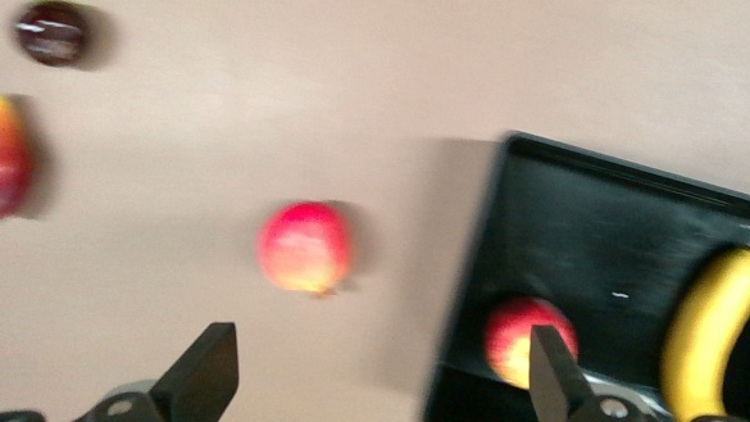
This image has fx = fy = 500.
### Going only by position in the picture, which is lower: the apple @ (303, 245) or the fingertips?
The fingertips.

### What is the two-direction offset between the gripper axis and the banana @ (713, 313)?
0.27 meters right, 0.09 meters down.

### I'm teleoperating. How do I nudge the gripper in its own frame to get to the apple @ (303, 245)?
0.08 meters left, 0.03 meters down, 0.24 meters forward.

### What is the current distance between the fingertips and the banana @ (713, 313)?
About 0.38 meters.

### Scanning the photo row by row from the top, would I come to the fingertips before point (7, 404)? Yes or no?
Yes.

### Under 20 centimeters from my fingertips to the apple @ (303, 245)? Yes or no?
No.

